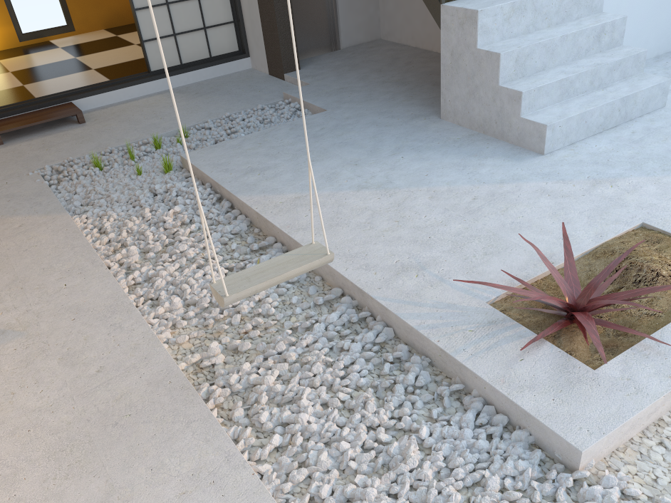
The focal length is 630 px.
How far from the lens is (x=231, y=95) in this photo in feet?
18.7

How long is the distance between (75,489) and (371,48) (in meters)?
5.31

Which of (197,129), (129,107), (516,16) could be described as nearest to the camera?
(516,16)

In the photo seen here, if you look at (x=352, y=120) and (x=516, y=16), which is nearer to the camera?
(x=516, y=16)

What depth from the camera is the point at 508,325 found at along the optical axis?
2430 mm

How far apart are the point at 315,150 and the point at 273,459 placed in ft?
8.27

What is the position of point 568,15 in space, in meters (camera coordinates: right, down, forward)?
(1.54, -1.55, 4.31)

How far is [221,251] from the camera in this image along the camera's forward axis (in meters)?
3.41

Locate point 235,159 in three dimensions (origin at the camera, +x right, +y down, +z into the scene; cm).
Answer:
(-66, -60, 423)

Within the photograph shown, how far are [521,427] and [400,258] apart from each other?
1.08 meters

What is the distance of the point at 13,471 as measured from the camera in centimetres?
211

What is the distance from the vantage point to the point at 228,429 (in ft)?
7.19

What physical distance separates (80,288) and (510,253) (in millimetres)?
2075

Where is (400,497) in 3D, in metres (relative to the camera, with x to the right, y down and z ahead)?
(0.20, 0.76, 1.88)

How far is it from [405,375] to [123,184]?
267 cm

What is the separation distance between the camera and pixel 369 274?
9.35 feet

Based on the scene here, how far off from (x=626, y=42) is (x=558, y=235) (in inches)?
110

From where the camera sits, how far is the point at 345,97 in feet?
16.9

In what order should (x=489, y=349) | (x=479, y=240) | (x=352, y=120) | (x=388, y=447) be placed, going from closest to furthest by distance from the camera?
(x=388, y=447)
(x=489, y=349)
(x=479, y=240)
(x=352, y=120)

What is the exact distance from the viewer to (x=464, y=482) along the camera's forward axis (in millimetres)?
1915

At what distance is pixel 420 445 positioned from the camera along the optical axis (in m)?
2.09

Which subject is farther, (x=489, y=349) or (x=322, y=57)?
(x=322, y=57)
